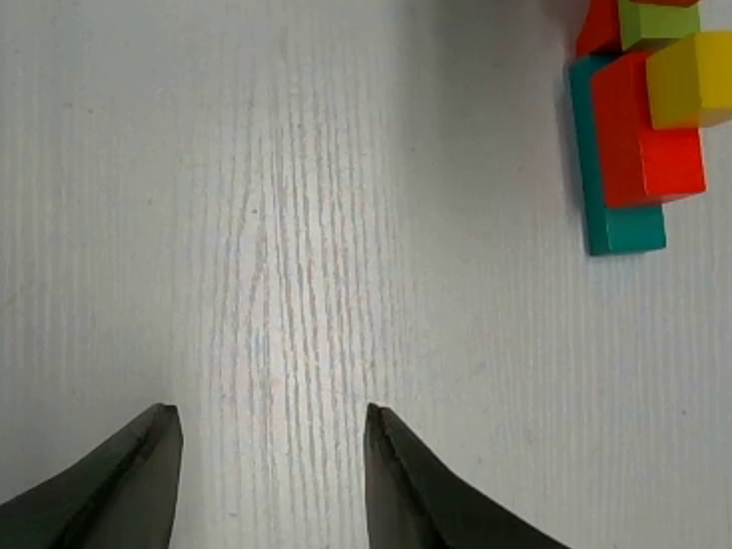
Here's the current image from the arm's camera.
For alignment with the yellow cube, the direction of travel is right.
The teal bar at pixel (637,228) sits 0.292 m from the camera.
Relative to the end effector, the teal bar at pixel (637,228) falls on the right.
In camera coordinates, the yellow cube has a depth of 0.243 m.
